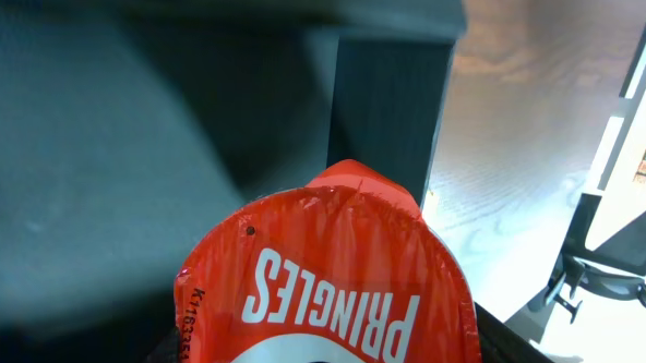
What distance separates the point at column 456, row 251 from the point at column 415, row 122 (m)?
I get 0.300 m.

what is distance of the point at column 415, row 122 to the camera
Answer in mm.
The camera is 172 mm from the point at column 415, row 122.

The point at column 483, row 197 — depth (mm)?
About 424 mm from the camera.

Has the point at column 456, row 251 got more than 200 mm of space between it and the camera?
Yes.

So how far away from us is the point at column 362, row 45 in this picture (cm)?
19.3 cm, roughly.

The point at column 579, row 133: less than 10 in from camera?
No.

